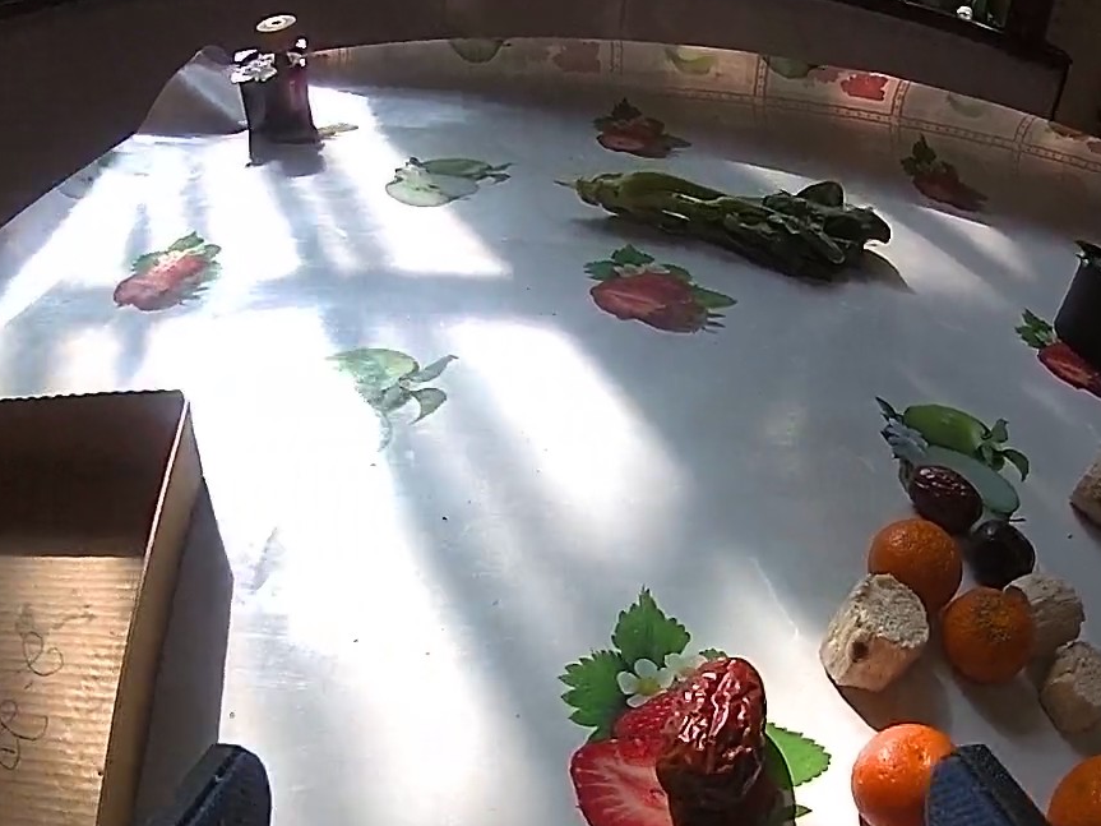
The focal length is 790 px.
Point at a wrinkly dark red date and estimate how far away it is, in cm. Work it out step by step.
Position in the image: (713, 747)
Edges: (673, 726), (765, 741)
Span in the image = sqrt((765 - 673)**2 + (741 - 726)**2) = 93 px
Real span ~ 2.4 cm
Depth = focal length * real span / span in the image = 790 * 2.4 / 93 = 20.4 cm
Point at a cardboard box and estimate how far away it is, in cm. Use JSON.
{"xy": [4, 667], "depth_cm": 19.5}
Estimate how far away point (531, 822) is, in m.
0.20
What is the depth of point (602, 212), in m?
0.46
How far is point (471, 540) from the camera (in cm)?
26.1
